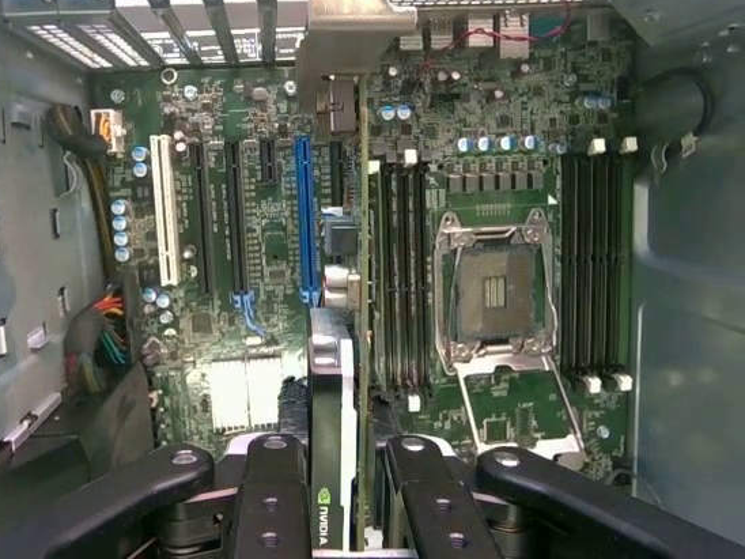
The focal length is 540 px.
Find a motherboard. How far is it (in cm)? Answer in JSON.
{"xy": [498, 172], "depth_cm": 32.7}
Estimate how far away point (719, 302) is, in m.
0.27
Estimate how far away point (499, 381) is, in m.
0.34
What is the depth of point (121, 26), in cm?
22.4
